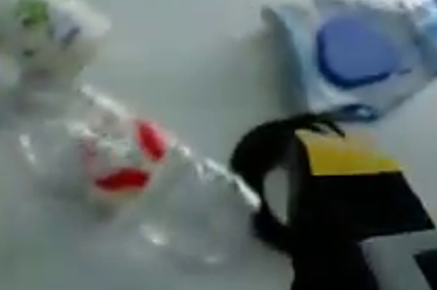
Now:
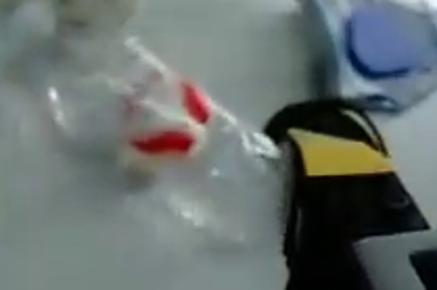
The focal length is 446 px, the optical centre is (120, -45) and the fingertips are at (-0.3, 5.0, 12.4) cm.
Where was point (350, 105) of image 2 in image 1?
[322, 119]
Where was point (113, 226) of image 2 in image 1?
[86, 255]
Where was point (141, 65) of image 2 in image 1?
[97, 109]
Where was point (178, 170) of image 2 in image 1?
[139, 203]
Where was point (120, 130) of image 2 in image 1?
[83, 169]
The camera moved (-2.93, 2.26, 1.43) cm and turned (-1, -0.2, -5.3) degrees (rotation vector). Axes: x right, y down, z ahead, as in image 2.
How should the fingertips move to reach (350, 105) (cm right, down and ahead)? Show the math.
Same point in image 1: (322, 119)
Lens distortion: too large to triangulate
Estimated depth ≈ 29.7 cm
Right of the camera ≈ 17.7 cm
Down from the camera ≈ 11.6 cm
From the fingertips = (right, down, depth) - fingertips = (17.7, 11.6, 29.7) - (-0.3, 5.0, 12.4) = (18.0, 6.6, 17.3) cm
Would the fingertips close on that exact spot? no
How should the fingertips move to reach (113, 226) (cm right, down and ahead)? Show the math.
Same point in image 1: (86, 255)
Lens distortion: too large to triangulate
Estimated depth ≈ 20.0 cm
Right of the camera ≈ -0.3 cm
Down from the camera ≈ 14.0 cm
From the fingertips = (right, down, depth) - fingertips = (-0.3, 14.0, 20.0) - (-0.3, 5.0, 12.4) = (0.0, 9.0, 7.6) cm
Would the fingertips close on that exact spot? no
